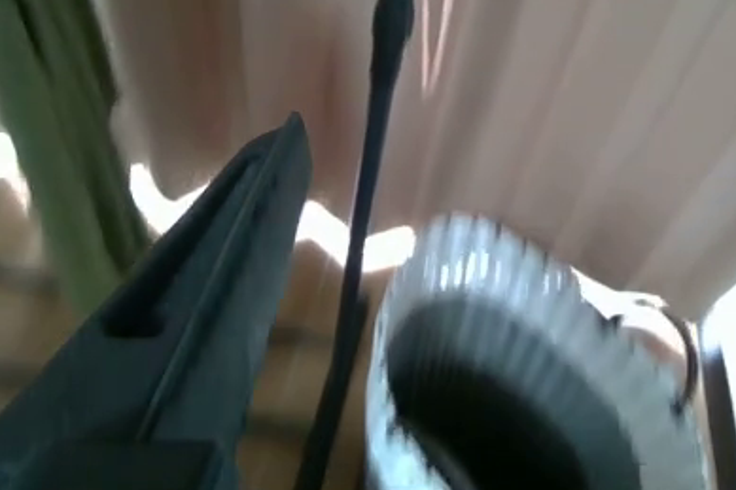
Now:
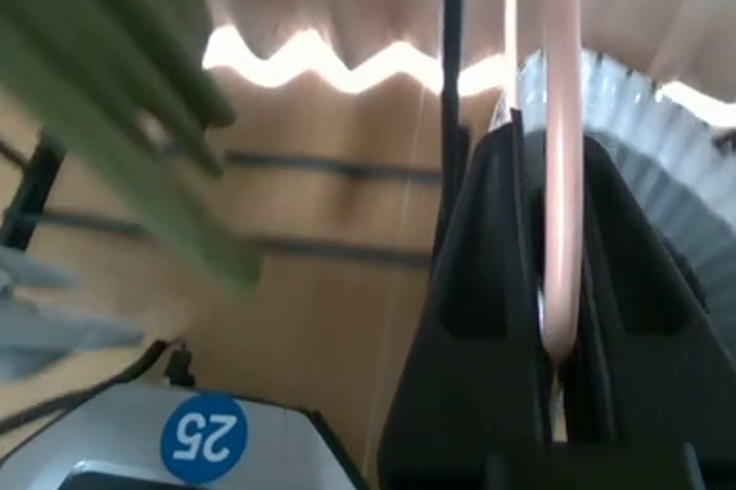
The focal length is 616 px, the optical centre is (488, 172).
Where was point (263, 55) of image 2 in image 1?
[172, 197]
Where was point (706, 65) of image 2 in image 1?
[595, 256]
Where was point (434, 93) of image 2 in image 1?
[338, 263]
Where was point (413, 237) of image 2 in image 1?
[292, 404]
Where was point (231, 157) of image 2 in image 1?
hidden
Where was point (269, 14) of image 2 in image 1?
[187, 165]
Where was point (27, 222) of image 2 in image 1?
out of view
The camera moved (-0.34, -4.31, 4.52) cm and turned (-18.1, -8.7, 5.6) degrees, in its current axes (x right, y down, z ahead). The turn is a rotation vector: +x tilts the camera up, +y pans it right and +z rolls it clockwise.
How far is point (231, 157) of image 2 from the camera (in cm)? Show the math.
Same point in image 1: hidden, so can't triangulate
Estimated depth ≈ 108.8 cm
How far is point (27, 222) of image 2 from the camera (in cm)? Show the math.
Same point in image 1: out of view, so can't triangulate
Estimated depth ≈ 103.1 cm
